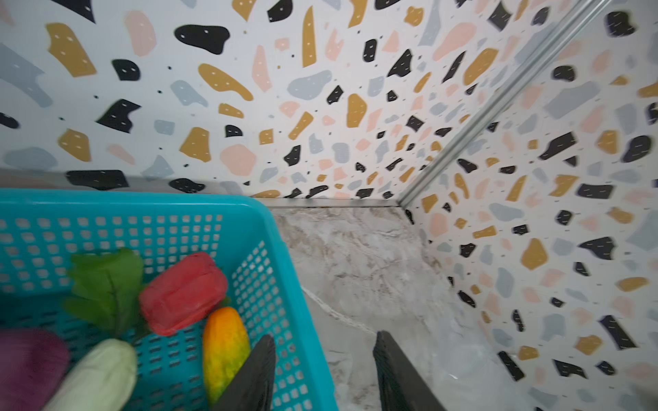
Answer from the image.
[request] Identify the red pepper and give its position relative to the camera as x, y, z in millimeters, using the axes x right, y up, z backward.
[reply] -132, -67, -220
